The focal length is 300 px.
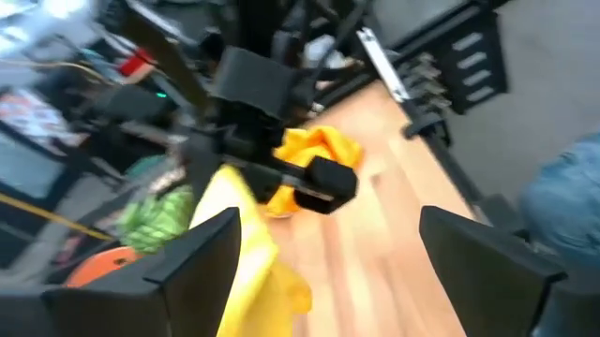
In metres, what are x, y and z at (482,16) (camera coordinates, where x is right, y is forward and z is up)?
(0.350, 0.586, 0.303)

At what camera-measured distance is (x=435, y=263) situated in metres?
0.097

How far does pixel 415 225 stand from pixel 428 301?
0.096 meters

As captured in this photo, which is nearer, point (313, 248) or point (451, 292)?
point (451, 292)

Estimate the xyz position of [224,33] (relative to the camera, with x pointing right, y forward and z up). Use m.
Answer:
(-0.057, 0.220, 0.101)

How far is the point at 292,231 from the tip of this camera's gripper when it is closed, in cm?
39.1

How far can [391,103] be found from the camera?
0.579m

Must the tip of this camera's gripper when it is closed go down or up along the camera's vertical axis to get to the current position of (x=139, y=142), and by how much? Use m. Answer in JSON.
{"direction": "up", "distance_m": 0.041}

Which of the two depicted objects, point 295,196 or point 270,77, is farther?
point 295,196

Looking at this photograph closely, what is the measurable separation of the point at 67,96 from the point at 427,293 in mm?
4974

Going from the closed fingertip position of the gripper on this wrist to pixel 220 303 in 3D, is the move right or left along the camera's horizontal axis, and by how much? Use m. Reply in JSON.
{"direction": "left", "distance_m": 0.034}

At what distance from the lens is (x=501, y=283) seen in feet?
0.227

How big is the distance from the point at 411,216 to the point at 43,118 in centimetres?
501.2

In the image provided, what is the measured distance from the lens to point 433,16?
62.9 cm

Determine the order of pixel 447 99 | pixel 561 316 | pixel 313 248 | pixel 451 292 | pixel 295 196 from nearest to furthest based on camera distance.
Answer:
pixel 561 316 < pixel 451 292 < pixel 295 196 < pixel 313 248 < pixel 447 99

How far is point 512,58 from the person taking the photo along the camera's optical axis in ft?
2.185

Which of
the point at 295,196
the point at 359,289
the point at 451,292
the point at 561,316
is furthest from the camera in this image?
the point at 359,289

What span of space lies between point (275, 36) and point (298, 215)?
32.8cm

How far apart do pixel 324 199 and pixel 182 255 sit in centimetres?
17.8

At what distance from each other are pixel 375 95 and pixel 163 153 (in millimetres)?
494

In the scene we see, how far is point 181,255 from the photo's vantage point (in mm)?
71

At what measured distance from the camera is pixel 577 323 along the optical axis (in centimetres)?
5.2

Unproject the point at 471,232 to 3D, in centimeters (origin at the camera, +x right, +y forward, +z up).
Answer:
(4.5, 8.0, -1.6)

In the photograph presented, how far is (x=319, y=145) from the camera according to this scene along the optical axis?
53.5 centimetres

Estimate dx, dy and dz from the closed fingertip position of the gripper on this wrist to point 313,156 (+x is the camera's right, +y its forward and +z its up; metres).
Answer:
(-0.001, 0.131, 0.031)

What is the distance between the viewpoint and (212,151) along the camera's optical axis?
0.709 feet

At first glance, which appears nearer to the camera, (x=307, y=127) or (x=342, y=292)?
(x=342, y=292)
